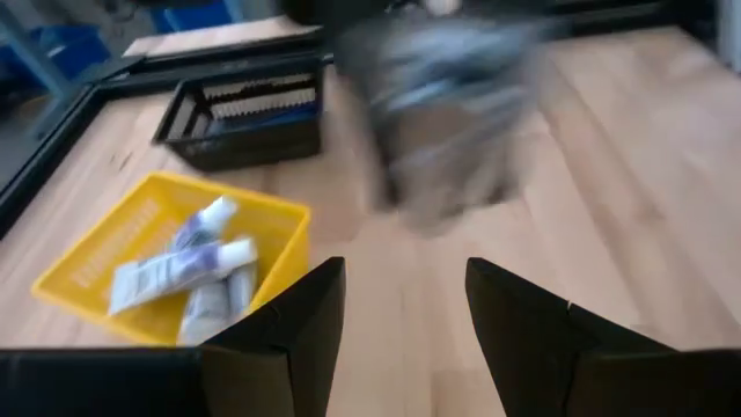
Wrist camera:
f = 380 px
**State whether the yellow bin at (81, 272) appears left or right of the gripper.**
Left

**distance from camera to the yellow bin at (81, 272)?**
Roughly 25.4 centimeters

